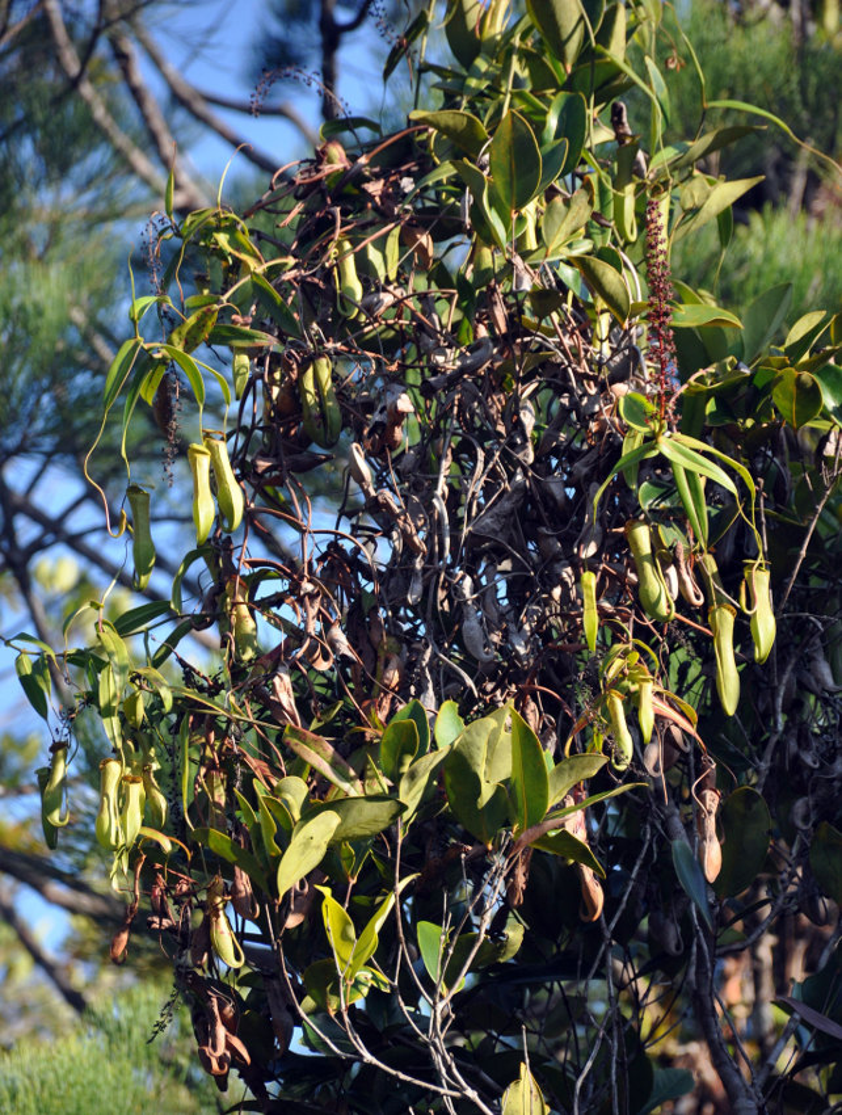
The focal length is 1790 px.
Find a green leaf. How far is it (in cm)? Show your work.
Location: (527, 775)
Opposite edges: (516, 710), (530, 827)
Span in pixels = √((530 - 516)² + (827 - 710)²) = 118 px
Actual span ≈ 10.5 cm
Distance from the camera = focal length × actual span / span in pixels = 1790 × 10.5 / 118 = 159.3 cm
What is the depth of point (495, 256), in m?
1.86
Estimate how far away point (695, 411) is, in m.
1.86
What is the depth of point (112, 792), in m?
1.70
